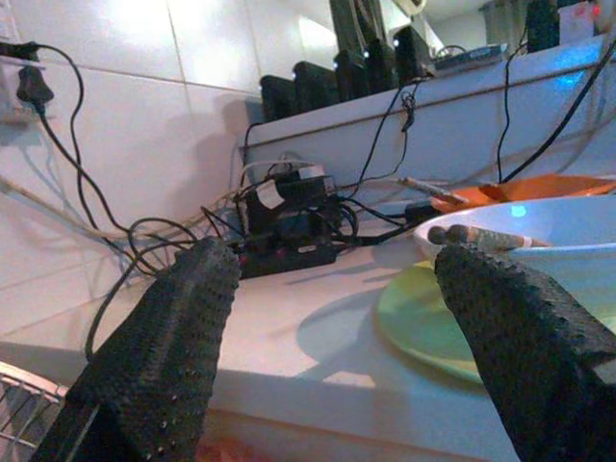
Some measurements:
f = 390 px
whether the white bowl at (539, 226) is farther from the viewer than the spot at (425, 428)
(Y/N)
Y
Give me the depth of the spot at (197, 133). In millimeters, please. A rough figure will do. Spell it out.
Seven hundred forty millimetres
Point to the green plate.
(423, 322)
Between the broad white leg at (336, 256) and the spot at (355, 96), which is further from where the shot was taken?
No broad white leg visible
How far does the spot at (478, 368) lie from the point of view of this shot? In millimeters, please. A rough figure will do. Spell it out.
Eighty-five millimetres
